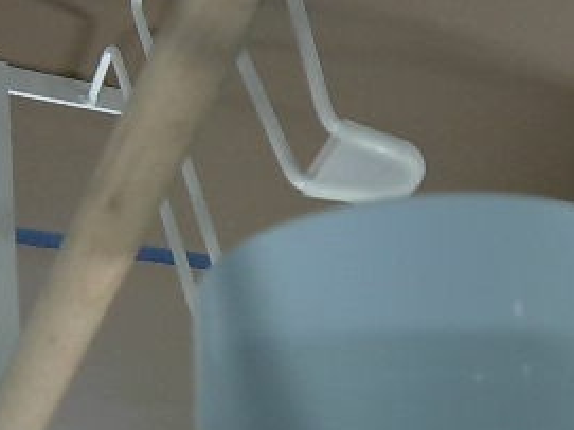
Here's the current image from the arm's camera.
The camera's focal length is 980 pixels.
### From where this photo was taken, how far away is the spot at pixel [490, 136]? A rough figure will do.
Somewhere near 442 millimetres.

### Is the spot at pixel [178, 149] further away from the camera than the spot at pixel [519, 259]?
yes

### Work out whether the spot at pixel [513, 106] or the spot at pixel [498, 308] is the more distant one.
It would be the spot at pixel [513, 106].

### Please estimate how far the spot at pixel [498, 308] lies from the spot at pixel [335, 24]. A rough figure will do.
~287 millimetres

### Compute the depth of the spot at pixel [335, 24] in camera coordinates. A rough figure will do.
Depth: 377 millimetres.

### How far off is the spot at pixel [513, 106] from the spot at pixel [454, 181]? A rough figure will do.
Estimated: 49 millimetres.

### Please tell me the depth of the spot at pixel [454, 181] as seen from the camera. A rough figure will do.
Somewhere near 460 millimetres.

